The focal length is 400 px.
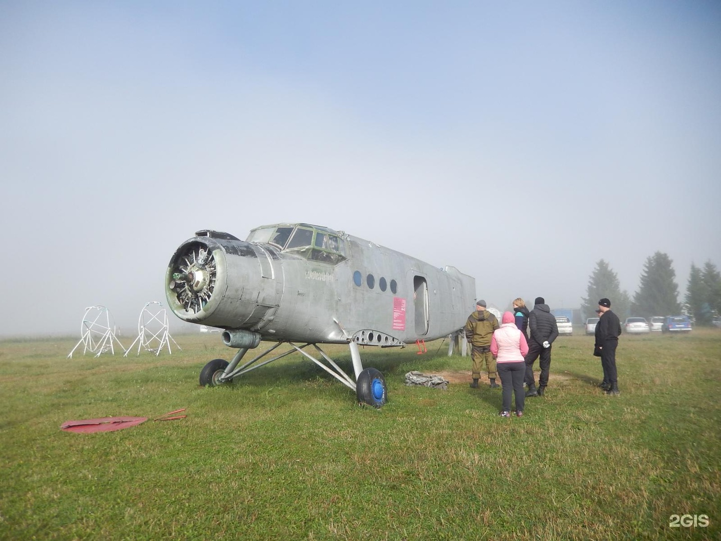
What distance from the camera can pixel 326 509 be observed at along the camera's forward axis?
14.3 feet

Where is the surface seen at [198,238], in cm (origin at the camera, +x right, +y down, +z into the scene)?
(-329, -65, 816)

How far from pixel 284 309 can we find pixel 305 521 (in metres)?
5.17

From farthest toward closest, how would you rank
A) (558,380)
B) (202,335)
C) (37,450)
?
1. (202,335)
2. (558,380)
3. (37,450)

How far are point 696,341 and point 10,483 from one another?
1391 inches

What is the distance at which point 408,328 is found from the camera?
1251cm

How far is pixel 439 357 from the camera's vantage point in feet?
63.4

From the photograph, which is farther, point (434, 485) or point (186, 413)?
point (186, 413)

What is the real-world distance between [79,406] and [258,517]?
772cm

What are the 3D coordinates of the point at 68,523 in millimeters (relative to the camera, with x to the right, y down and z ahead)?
(-2974, 2581, 4094)

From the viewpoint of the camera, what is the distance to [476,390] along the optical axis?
11.1m

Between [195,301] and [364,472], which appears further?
[195,301]

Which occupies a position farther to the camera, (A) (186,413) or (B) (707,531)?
(A) (186,413)

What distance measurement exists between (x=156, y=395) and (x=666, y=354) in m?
22.0

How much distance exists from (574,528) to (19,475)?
667 centimetres

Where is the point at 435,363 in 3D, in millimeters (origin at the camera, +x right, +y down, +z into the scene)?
(3162, 3897, 16844)

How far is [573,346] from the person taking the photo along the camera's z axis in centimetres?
2611

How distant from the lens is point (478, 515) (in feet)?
13.8

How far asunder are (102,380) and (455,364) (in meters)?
12.8

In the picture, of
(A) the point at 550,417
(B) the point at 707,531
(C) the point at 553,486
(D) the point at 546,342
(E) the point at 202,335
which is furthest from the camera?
(E) the point at 202,335

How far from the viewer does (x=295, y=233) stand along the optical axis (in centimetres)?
973

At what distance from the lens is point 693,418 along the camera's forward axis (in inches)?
304

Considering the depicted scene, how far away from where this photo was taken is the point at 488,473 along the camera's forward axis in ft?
17.2
